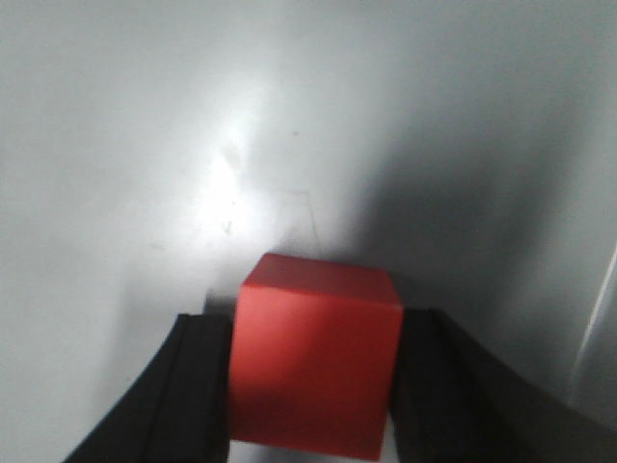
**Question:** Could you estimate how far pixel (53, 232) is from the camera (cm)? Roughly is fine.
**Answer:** 14 cm.

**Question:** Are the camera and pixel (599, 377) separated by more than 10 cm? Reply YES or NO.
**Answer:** YES.

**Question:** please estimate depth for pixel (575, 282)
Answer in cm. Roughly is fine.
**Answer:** 13 cm.

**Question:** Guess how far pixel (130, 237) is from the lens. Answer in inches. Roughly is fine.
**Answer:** 6 in.

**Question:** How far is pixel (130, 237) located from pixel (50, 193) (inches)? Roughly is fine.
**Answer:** 1 in.

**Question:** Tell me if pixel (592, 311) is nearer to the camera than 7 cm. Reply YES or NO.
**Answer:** NO.

